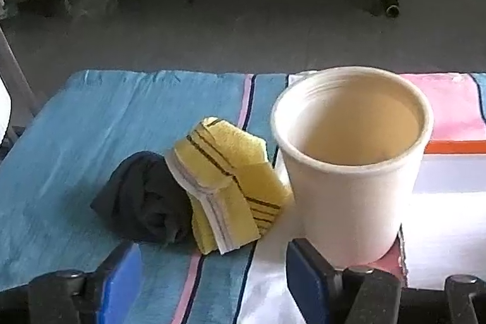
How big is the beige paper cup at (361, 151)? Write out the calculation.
Physical size ≈ 10.2 cm
Opposite edges: (335, 68), (392, 246)
Size in pixels = √((392 - 335)² + (246 - 68)²) = 187 px
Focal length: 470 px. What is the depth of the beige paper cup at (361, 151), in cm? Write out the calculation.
Distance from the camera = focal length · physical size / size in pixels = 470 · 10.2 / 187 = 25.6 cm
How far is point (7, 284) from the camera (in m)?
0.293
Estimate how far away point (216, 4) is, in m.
1.301
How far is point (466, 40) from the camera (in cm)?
96.2
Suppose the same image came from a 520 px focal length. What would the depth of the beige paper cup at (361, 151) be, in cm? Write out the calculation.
Distance from the camera = focal length · physical size / size in pixels = 520 · 10.2 / 187 = 28.4 cm
